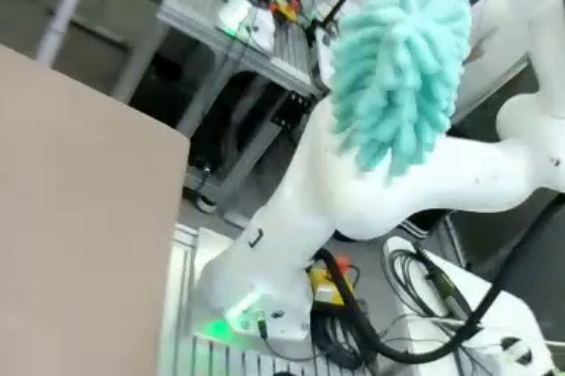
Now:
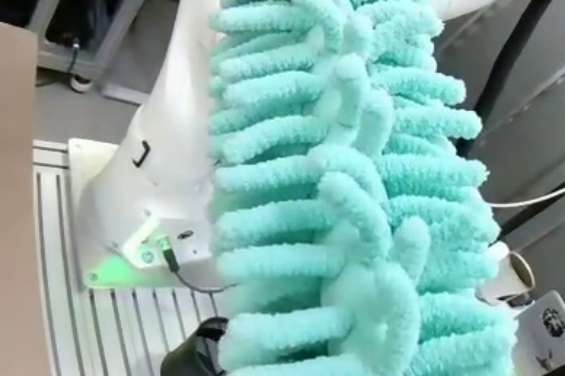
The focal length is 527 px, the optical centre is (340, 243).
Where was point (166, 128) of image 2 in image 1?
[278, 222]
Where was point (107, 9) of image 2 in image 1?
[237, 144]
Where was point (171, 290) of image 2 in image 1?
[257, 354]
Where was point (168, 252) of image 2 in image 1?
[261, 323]
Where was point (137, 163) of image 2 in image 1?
[251, 245]
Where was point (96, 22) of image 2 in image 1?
[227, 153]
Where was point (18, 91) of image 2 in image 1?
[171, 175]
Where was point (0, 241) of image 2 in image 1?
[143, 267]
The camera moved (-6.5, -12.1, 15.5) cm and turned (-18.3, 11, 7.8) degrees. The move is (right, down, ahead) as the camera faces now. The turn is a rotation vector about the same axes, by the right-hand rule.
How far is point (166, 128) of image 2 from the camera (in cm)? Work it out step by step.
In image 1: (278, 222)
Lens distortion: too large to triangulate
Depth ≈ 54.9 cm
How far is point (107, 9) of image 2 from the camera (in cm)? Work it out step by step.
In image 1: (237, 144)
Lens distortion: too large to triangulate
Depth ≈ 159.2 cm
